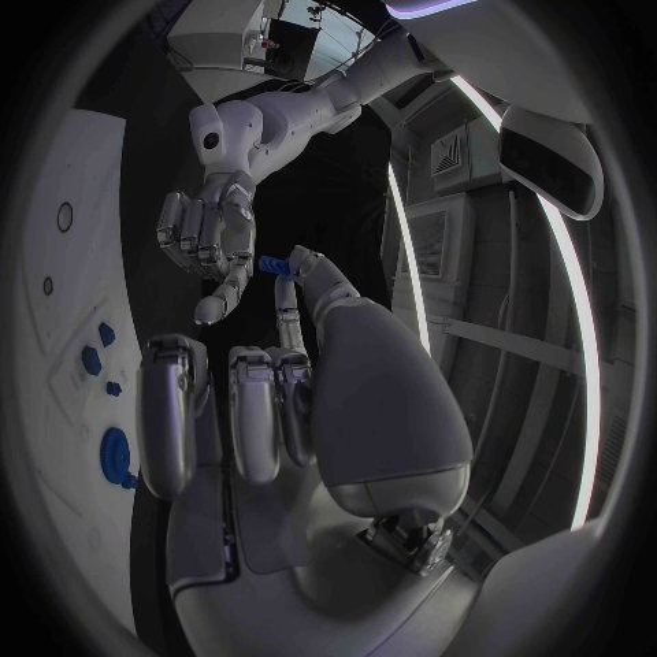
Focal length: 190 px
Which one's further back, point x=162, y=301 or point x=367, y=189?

point x=367, y=189

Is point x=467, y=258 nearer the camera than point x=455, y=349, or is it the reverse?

point x=467, y=258

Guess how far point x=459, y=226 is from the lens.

approx. 1.83 m

